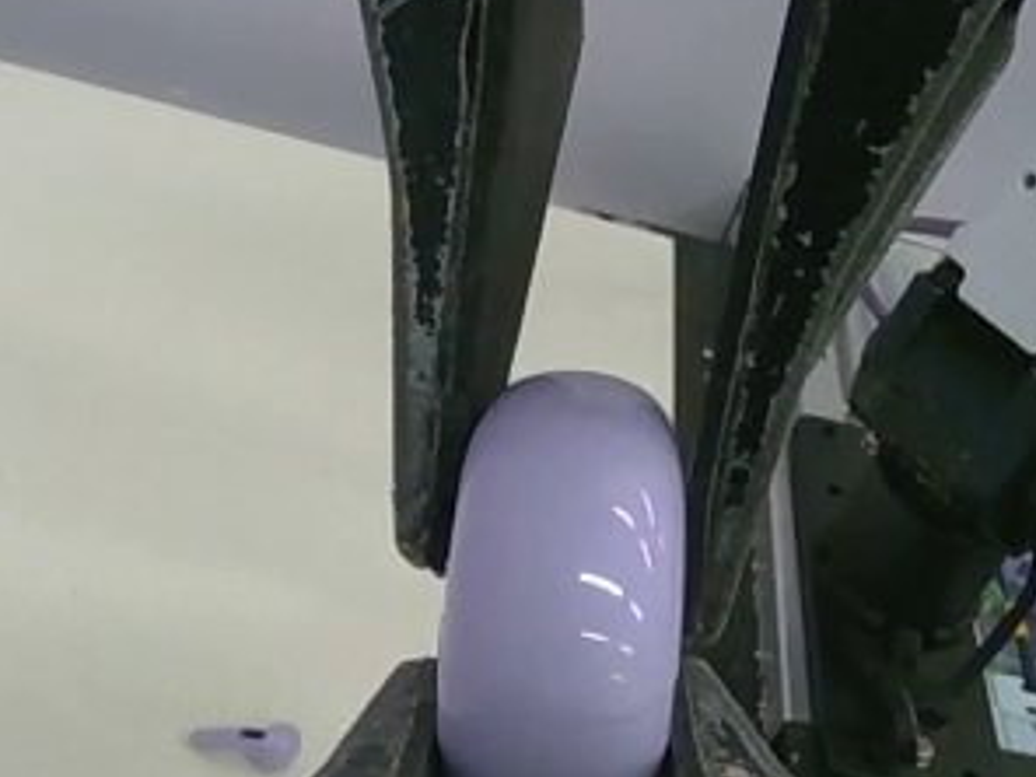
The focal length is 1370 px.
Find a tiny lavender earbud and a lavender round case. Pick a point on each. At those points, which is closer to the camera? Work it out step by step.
Tiny lavender earbud: pixel (267, 747), depth ≈ 42.1 cm
Lavender round case: pixel (565, 579), depth ≈ 11.5 cm
Compare the depths: 11.5 < 42.1
Closer: lavender round case
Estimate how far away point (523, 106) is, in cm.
12.3
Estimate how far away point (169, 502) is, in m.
0.493
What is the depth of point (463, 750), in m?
0.116
